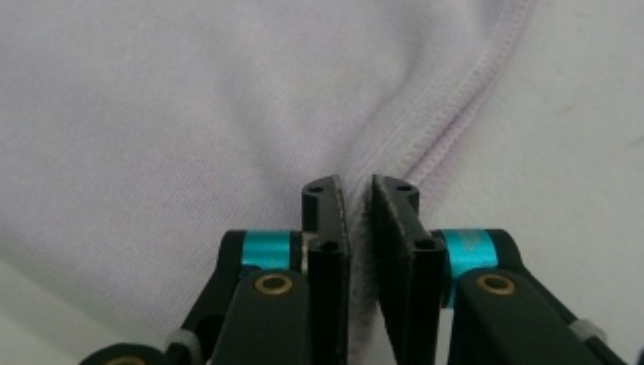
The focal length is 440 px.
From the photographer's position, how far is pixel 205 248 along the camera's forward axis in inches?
4.33

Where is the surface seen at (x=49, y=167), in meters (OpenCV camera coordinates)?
(-0.089, -0.005, 0.142)

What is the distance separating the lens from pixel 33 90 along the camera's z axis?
0.159 meters

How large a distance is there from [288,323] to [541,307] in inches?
1.39

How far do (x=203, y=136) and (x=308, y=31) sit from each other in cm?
5.5

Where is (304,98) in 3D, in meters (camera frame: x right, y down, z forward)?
(-0.005, -0.025, 0.133)

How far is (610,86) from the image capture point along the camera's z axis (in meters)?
0.148

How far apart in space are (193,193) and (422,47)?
0.082 meters

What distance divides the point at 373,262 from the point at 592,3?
0.144 metres

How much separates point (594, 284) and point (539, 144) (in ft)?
0.146

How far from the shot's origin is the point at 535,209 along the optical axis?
126 mm

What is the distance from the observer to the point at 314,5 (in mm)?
163

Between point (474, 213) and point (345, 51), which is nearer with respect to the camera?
point (474, 213)

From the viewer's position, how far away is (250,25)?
0.541 ft

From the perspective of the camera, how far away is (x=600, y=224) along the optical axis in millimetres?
123

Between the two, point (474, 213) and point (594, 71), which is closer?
point (474, 213)

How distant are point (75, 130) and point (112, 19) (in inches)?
2.19

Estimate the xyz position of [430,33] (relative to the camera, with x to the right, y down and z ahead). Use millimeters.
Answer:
(34, -47, 142)

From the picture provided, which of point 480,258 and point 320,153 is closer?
point 480,258

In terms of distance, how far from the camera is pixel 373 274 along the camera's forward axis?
0.093 meters

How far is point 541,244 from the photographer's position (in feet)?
0.395

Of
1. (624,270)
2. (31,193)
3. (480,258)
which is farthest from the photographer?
(31,193)

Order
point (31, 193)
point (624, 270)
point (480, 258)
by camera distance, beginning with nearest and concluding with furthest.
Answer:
point (480, 258) → point (624, 270) → point (31, 193)
